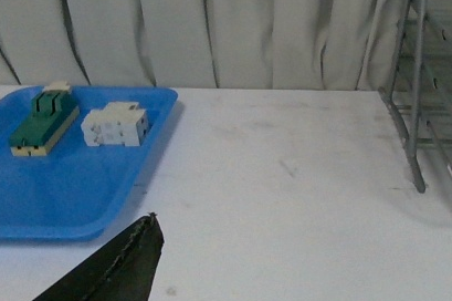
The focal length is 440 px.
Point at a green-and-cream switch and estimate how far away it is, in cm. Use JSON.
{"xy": [44, 122], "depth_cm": 59.0}
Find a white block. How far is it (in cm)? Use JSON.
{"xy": [114, 126], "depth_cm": 58.2}
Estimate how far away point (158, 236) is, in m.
0.10
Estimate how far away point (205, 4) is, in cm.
67.1
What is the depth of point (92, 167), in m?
0.56
